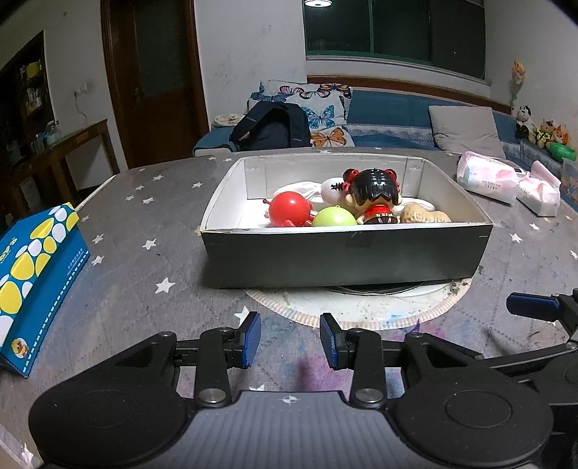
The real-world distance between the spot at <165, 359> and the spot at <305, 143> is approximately 4.4ft.
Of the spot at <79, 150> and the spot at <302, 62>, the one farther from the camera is the spot at <79, 150>.
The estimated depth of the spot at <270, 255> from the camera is 0.8ft.
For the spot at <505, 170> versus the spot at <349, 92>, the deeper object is the spot at <349, 92>.
